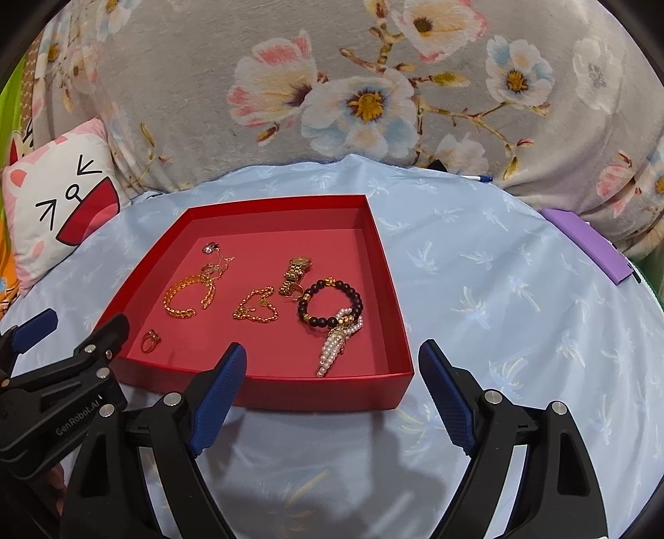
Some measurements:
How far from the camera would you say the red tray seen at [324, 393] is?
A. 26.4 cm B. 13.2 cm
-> B
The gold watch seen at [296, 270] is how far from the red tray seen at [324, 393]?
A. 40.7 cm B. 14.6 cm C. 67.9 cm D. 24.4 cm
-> B
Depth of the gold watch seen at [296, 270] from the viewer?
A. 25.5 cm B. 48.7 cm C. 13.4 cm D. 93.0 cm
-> A
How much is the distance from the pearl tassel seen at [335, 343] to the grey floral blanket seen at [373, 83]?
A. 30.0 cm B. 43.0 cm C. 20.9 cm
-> B
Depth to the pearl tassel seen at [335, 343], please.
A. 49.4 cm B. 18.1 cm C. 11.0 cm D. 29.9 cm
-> B
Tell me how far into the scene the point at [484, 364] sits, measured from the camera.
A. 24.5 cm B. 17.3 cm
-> B
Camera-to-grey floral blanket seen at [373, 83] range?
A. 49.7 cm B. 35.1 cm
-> B
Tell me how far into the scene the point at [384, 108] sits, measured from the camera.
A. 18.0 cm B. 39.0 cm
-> B
